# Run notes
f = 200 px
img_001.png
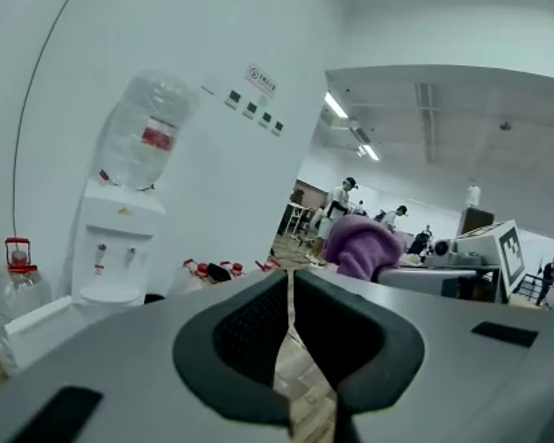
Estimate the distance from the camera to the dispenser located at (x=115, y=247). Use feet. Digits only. 2.2
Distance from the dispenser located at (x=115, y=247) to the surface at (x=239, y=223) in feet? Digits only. 2.7
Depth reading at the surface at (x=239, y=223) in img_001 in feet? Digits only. 4.6
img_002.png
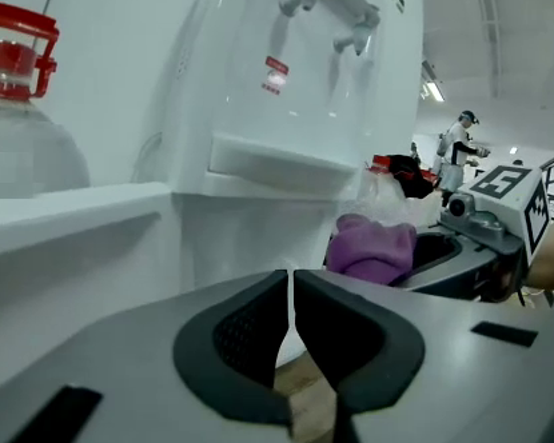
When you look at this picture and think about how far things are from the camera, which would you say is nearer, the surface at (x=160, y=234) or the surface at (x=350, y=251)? surface at (x=350, y=251)
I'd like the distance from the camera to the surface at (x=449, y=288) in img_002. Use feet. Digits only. 0.4
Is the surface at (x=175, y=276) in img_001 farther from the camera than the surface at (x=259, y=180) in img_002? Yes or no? yes
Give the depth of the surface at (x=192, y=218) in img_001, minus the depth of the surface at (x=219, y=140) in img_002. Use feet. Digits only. 3.1
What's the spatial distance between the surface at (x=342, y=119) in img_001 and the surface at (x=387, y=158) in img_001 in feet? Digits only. 6.1
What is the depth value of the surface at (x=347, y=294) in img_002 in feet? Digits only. 0.3
